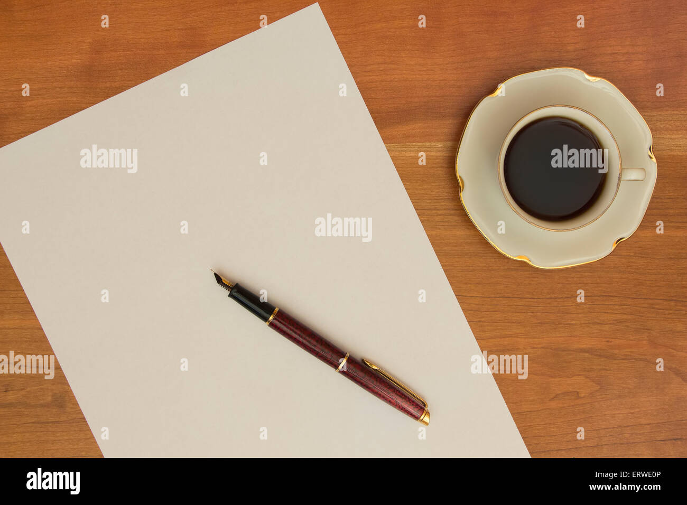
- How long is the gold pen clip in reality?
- close to 49 mm
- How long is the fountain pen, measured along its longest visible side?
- Roughly 142 mm.
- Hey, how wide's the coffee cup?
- Around 61 mm, I'd say.
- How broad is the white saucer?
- I'd estimate 103 mm.
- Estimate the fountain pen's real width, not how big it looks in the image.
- About 10 mm.
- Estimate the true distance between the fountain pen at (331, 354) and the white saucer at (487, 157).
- Straight line: 134 mm.
